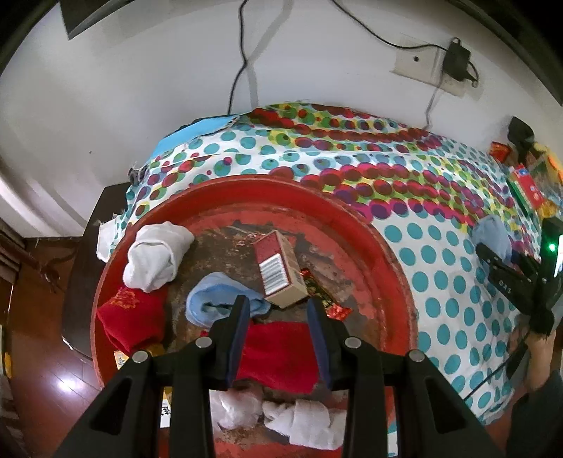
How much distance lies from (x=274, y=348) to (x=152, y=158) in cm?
34.3

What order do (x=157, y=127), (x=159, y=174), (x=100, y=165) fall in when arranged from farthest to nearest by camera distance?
(x=100, y=165)
(x=157, y=127)
(x=159, y=174)

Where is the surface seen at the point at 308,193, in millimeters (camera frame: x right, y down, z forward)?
(32, -51, 218)

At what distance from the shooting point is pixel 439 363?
6.17 inches

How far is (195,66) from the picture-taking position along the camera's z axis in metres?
0.261

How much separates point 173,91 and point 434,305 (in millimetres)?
531

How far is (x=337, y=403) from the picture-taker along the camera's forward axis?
153mm

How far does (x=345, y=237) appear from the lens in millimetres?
225

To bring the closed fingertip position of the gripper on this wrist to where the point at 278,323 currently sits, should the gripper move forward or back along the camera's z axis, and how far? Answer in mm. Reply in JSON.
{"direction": "forward", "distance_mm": 32}

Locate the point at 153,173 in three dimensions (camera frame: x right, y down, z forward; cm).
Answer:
(-19.0, -10.6, 27.9)

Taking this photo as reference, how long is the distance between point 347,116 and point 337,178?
160 millimetres

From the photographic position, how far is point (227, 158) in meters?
0.281

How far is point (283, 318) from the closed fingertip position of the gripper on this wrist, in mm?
74

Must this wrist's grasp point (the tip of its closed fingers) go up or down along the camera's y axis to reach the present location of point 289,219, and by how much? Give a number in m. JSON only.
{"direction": "up", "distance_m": 0.062}

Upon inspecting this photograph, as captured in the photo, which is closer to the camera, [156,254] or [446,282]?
[156,254]

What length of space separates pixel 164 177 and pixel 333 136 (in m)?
0.274

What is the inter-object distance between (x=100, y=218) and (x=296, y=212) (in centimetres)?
56.1

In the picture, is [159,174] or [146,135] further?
[146,135]

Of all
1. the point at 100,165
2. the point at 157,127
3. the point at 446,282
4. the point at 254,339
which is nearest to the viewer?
the point at 254,339

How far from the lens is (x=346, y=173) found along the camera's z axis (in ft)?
0.917

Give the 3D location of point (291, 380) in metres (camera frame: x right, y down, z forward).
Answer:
(0.010, 0.102, 0.137)

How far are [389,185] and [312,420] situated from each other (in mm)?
292

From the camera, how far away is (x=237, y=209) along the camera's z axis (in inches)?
10.00

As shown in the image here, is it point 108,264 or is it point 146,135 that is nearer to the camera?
point 108,264

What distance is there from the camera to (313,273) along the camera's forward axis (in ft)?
0.705

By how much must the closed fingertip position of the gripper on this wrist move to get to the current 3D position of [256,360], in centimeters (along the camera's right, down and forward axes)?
(-1.5, 5.1, 0.9)

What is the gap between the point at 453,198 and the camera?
25.6 cm
